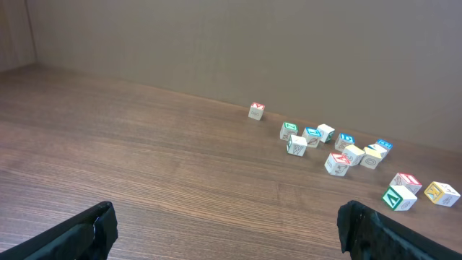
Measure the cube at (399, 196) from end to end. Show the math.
Real span ≈ 4.2 cm
Edge pixels: (390, 207), (407, 188)
Apparent span = √((407 - 390)² + (207 - 188)²) = 25 px
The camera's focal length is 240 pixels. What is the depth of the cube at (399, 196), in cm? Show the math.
Distance = focal length × real span / apparent span = 240 × 4.2 / 25 = 40.3 cm
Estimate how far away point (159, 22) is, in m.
0.547
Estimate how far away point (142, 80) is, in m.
0.620
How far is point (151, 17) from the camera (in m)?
0.543
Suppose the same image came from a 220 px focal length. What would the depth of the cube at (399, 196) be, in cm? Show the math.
Distance = focal length × real span / apparent span = 220 × 4.2 / 25 = 37.0 cm
